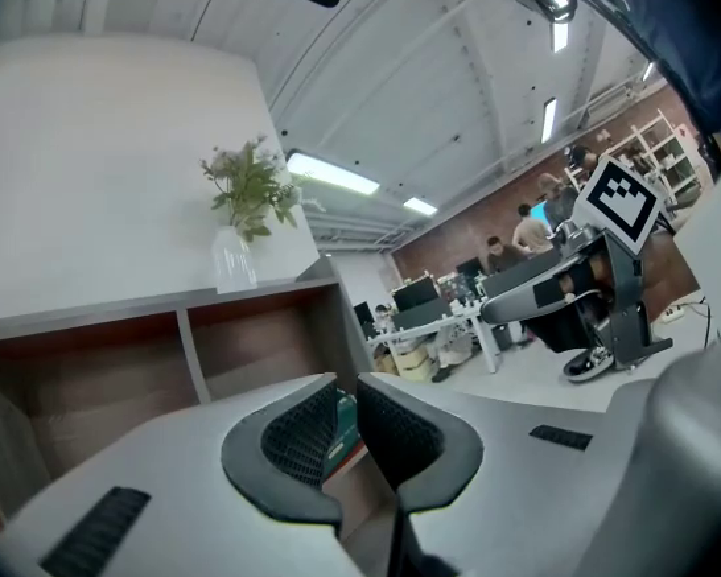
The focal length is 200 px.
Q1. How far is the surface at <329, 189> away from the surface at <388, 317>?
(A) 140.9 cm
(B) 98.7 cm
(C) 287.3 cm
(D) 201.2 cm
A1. (D) 201.2 cm

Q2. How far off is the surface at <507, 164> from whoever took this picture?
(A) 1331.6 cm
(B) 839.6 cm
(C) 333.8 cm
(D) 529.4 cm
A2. (C) 333.8 cm

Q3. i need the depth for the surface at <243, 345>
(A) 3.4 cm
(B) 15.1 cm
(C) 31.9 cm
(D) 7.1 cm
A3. (C) 31.9 cm

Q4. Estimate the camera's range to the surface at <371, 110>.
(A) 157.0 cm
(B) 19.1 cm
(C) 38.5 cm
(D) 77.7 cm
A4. (A) 157.0 cm

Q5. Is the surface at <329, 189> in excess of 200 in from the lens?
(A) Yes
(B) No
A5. (B) No

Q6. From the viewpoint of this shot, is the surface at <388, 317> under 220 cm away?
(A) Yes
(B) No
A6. (B) No

